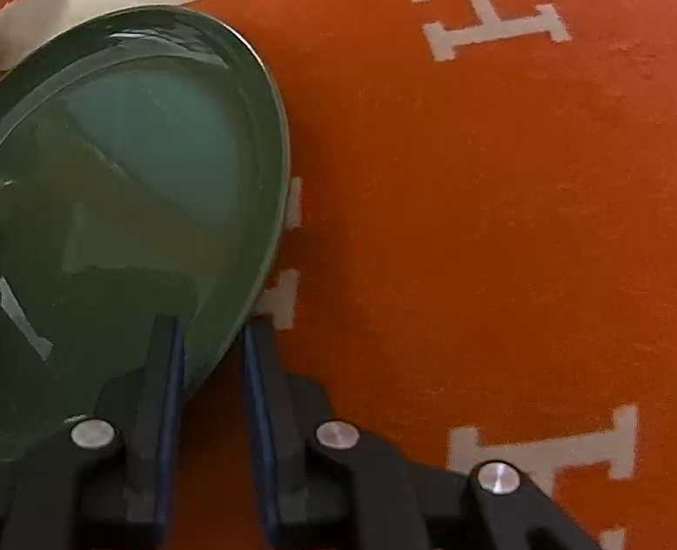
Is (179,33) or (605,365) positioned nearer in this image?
(605,365)

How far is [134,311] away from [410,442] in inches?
3.27

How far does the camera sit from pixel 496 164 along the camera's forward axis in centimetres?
13.7

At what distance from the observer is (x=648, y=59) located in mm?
132

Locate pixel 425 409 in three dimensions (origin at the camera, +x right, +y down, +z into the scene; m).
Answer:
(0.021, 0.032, 0.122)

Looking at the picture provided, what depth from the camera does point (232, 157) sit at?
0.490ft

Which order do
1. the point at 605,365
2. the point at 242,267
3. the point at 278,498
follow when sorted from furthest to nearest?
the point at 242,267, the point at 605,365, the point at 278,498

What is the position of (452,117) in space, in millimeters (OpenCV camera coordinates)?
(34, -43, 145)

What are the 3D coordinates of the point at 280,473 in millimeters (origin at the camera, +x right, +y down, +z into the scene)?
(-7, 30, 76)

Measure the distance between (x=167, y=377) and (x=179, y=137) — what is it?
0.306 ft

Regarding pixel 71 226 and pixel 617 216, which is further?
pixel 71 226

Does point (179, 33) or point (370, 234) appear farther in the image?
point (179, 33)

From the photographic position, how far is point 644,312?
0.374 ft

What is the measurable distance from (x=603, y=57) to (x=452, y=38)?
0.161ft

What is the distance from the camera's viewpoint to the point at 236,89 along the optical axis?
0.15m

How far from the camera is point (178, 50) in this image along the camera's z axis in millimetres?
169

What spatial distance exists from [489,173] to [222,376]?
88 mm

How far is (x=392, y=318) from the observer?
13.2 centimetres

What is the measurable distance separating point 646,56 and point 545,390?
10.1 centimetres

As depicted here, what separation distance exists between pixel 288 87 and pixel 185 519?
13.4cm

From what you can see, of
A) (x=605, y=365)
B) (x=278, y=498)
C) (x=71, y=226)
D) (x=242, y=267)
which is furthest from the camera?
(x=71, y=226)

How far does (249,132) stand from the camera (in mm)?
150

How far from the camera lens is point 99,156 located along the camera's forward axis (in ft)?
0.56
